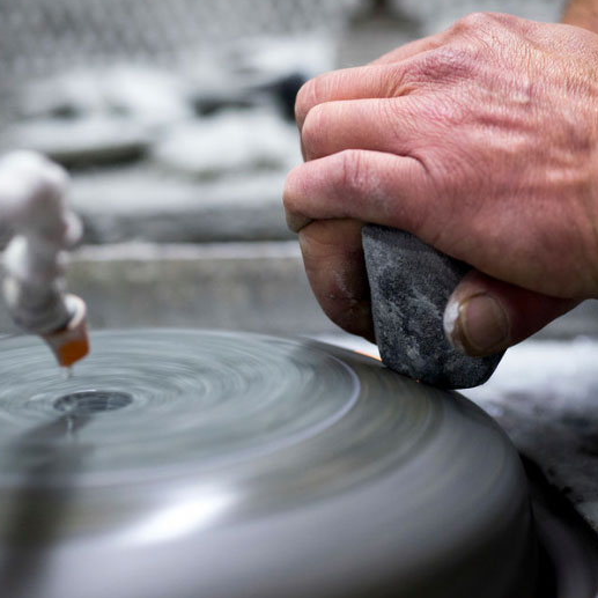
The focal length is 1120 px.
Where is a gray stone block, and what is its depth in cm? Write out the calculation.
Pixel: (416, 310)
Endpoints: (379, 226), (452, 388)
Size in the image = √((452 - 379)² + (388 - 226)²) = 178 px
True size ≈ 4.8 cm
Depth = focal length × true size / size in the image = 1120 × 4.8 / 178 = 30.2 cm
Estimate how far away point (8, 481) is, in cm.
24.2
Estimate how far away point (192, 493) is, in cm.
23.9
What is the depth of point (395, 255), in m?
0.30
